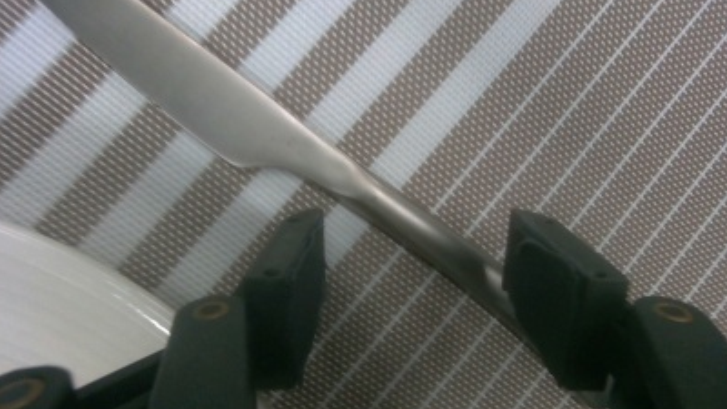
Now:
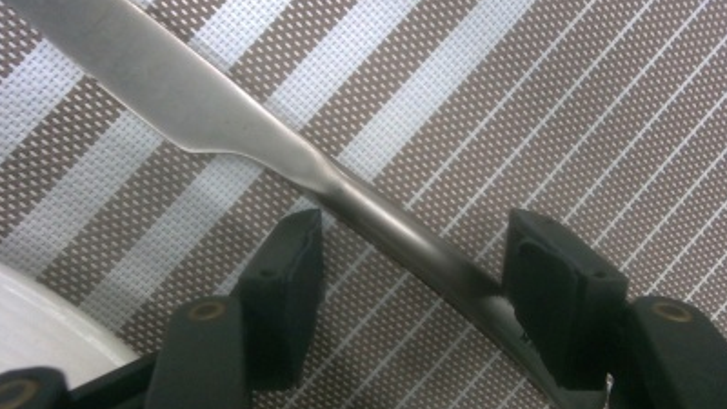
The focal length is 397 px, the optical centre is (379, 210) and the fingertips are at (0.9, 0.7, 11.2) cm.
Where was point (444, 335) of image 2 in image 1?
[470, 329]
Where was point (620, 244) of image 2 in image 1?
[628, 242]
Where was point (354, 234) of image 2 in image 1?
[386, 238]
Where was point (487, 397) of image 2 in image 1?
[512, 387]
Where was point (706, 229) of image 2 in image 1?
[706, 225]
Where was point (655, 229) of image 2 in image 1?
[659, 226]
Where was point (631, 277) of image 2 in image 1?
[635, 276]
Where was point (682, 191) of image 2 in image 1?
[683, 190]
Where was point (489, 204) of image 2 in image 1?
[507, 207]
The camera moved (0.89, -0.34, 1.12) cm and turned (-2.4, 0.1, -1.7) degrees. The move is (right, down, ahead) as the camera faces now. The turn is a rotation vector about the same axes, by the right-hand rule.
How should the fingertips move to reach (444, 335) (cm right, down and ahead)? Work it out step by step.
In image 1: (470, 329)
Lens distortion: small
Corrected for the turn = (470, 329) rotated by (2.4, -0.1, 1.7) degrees = (465, 314)
Parallax in x = 465 - 444 = 21 px
Pixels from centre = 465 - 379 = 86 px
Depth = (focal length × move right - pixels from centre × move ahead) / parallax = (397 × 0.89 - 86 × 1.12) / 21 = (353.33 - 96.32) / 21 = 257.01 / 21 = 12.2 cm
Right of the camera = (x - centre x) × depth / focal length = (444 - 379) × 12.2 / 397 = 2.0 cm
Down from the camera = (y - centre y) × depth / focal length = (335 - 210) × 12.2 / 397 = 3.8 cm
From the fingertips = (right, down, depth) - fingertips = (2.0, 3.8, 12.2) - (0.9, 0.7, 11.2) = (1.1, 3.1, 1.0) cm
Would the fingertips close on that exact spot? no
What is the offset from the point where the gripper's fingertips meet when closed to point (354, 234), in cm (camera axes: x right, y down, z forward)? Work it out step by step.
In image 1: (386, 238)
Lens distortion: small
Corrected for the turn = (386, 238) rotated by (2.4, -0.1, 1.7) degrees = (385, 222)
Parallax in x = 385 - 354 = 31 px
Pixels from centre = 385 - 379 = 6 px
Depth = (focal length × move right - pixels from centre × move ahead) / parallax = (397 × 0.89 - 6 × 1.12) / 31 = (353.33 - 6.72) / 31 = 346.61 / 31 = 11.2 cm
Right of the camera = (x - centre x) × depth / focal length = (354 - 379) × 11.2 / 397 = -0.7 cm
Down from the camera = (y - centre y) × depth / focal length = (234 - 210) × 11.2 / 397 = 0.7 cm
From the fingertips = (right, down, depth) - fingertips = (-0.7, 0.7, 11.2) - (0.9, 0.7, 11.2) = (-1.6, 0.0, 0.0) cm
Would the fingertips close on that exact spot? yes
